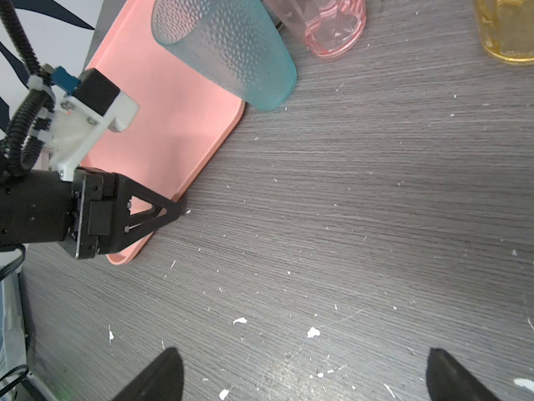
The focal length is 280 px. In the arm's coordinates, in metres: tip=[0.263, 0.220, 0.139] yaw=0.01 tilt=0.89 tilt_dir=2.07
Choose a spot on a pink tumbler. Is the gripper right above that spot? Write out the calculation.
Pink tumbler: at (325, 13)
Where the gripper would land: (392, 323)
Offset right in the picture: about -0.019 m
Offset up in the picture: about 0.218 m
Picture right, in the arm's axes = (cos(yaw), sin(yaw)) = (cos(0.01), sin(0.01)) = (1.000, 0.010)
Picture up, in the arm's axes = (-sin(yaw), cos(yaw)) = (-0.010, 1.000)
Move = offset right * picture right + offset up * picture up = -0.019 * (1.000, 0.010) + 0.218 * (-0.010, 1.000) = (-0.021, 0.218) m
New position = tip + move = (0.263, 0.220) + (-0.021, 0.218) = (0.242, 0.438) m
Distance to move = sqrt((-0.021)^2 + 0.218^2) = 0.219 m
Lined up (within 0.02 m)? 0.219 >= 0.02, so no
